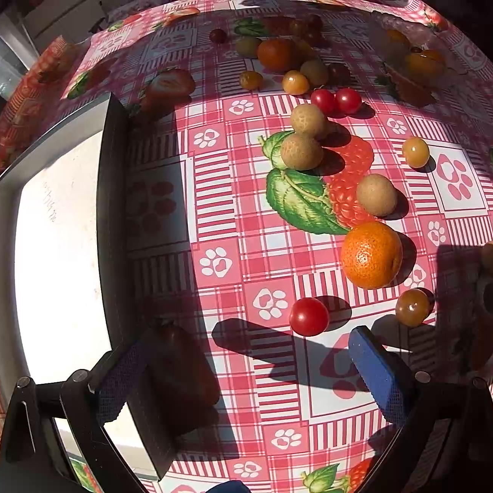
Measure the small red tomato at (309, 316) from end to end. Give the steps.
True size ≈ 2.0 cm
Edge pixels: (309, 297), (309, 336)
Size in the image = 336 - 297 = 39 px
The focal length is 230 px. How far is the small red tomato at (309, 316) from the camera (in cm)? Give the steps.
Depth = focal length × true size / size in the image = 230 × 2.0 / 39 = 11.8 cm
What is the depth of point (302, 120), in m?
0.129
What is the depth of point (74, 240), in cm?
15.1
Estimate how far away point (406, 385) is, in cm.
5.8
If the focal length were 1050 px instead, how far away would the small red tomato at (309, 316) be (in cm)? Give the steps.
Depth = focal length × true size / size in the image = 1050 × 2.0 / 39 = 53.8 cm
